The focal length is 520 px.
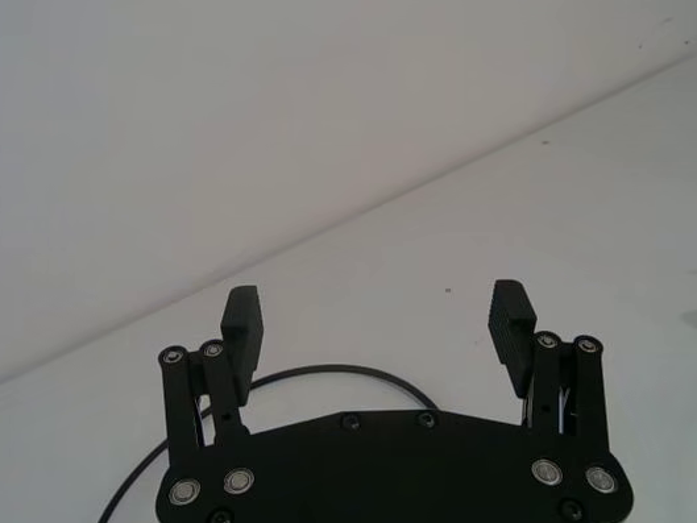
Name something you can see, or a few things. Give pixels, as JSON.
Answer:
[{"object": "cord", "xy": [328, 369]}]

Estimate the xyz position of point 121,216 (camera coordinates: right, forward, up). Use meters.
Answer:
(-0.192, 0.444, 0.038)

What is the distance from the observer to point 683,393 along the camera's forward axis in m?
0.311

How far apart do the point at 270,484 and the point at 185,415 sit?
4.1cm

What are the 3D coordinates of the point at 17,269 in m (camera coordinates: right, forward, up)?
(-0.262, 0.413, -0.006)

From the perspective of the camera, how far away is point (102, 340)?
1.557 ft

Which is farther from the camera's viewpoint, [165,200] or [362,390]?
[165,200]

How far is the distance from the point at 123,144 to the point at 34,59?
82 mm

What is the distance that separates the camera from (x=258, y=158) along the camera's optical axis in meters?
0.494

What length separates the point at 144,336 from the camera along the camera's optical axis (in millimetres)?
477

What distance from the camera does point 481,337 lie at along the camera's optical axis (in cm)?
39.9

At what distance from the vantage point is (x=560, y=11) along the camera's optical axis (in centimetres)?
63.8

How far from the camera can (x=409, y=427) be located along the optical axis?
11.4cm

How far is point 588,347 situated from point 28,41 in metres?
0.416

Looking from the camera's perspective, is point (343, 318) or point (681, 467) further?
point (343, 318)

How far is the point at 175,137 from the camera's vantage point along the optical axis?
447mm

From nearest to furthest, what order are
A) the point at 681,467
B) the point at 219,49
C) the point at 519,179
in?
the point at 681,467 < the point at 219,49 < the point at 519,179

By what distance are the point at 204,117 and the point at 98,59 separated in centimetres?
9.2
